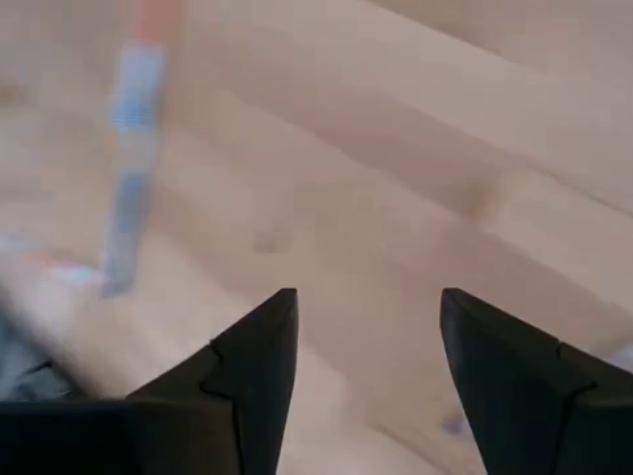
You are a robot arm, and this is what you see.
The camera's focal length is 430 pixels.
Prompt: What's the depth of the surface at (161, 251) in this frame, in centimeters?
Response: 37.3 centimeters

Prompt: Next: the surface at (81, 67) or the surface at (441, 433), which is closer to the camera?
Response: the surface at (441, 433)

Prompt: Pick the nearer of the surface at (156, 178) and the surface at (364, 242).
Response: the surface at (364, 242)

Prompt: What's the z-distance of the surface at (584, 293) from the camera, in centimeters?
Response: 23.3 centimeters

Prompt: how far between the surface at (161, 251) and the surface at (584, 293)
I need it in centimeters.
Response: 31.7 centimeters

